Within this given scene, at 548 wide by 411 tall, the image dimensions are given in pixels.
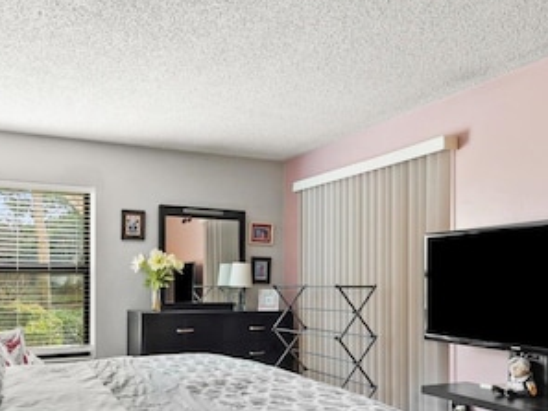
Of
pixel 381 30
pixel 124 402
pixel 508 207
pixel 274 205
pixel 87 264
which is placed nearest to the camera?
pixel 124 402

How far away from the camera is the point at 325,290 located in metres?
4.67

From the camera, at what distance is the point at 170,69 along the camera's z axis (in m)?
2.99

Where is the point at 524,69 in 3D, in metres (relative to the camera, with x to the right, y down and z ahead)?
(1.41, -0.75, 3.38)

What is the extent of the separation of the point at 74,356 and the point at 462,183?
326cm

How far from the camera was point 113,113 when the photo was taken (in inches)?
142

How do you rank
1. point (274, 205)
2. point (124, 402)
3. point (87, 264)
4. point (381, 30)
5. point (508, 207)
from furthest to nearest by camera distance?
1. point (274, 205)
2. point (87, 264)
3. point (508, 207)
4. point (381, 30)
5. point (124, 402)

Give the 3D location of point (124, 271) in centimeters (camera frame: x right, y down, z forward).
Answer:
(-136, 60, 428)

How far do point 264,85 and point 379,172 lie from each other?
1340mm

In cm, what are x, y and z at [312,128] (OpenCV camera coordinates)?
(27, -60, 432)

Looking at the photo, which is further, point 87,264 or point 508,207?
point 87,264

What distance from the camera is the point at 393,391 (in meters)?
3.84

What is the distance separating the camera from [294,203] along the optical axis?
5195mm

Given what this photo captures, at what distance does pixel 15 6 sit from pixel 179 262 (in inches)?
103

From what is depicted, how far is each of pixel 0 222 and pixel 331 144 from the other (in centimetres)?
299

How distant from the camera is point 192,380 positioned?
7.04 feet

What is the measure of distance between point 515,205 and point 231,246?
8.15 feet

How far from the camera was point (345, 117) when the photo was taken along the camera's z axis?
410cm

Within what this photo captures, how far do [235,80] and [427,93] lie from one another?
133 cm

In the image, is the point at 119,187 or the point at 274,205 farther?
the point at 274,205

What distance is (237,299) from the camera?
4858mm

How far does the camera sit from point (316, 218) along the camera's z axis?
484 centimetres
